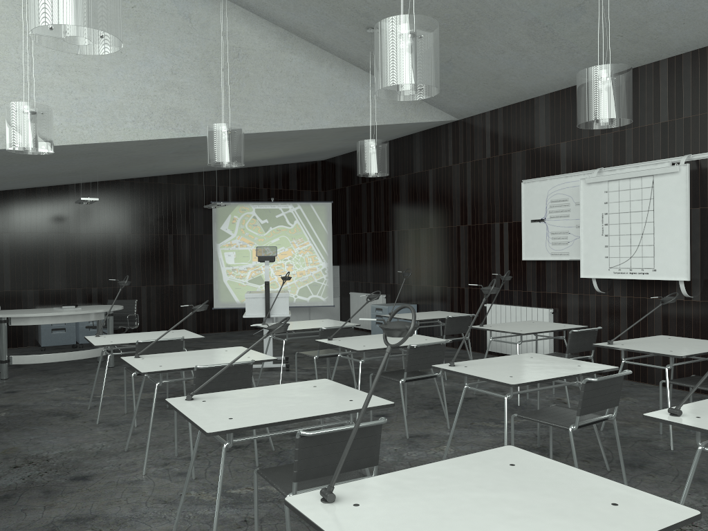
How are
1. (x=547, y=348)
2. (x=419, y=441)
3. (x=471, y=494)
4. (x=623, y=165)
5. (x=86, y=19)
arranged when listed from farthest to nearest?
1. (x=547, y=348)
2. (x=623, y=165)
3. (x=419, y=441)
4. (x=86, y=19)
5. (x=471, y=494)

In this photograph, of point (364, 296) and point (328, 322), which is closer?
point (328, 322)

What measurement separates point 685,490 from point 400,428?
8.11 ft

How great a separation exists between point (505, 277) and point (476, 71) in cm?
283

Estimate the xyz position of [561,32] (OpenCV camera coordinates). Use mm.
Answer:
(2051, -2305, 6073)

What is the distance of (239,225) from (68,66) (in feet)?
14.8

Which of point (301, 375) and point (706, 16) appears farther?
point (301, 375)

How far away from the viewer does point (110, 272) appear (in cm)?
1004

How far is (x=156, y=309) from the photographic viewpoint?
10.4m

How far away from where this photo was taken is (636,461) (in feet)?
13.0

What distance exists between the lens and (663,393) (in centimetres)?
584

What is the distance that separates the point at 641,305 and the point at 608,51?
2.61 meters

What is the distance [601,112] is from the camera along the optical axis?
4.13 meters

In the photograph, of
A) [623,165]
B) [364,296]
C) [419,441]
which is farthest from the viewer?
[364,296]

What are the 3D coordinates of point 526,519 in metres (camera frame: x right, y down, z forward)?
(0.45, 0.67, 1.61)

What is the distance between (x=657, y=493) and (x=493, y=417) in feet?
5.59

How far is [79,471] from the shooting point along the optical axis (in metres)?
3.91

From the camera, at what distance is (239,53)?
7021 millimetres

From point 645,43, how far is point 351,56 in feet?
10.9

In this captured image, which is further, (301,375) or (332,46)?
(332,46)

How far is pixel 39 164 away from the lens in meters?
7.13

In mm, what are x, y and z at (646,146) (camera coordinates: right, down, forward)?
(2968, -1205, 6229)

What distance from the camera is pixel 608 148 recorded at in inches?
260
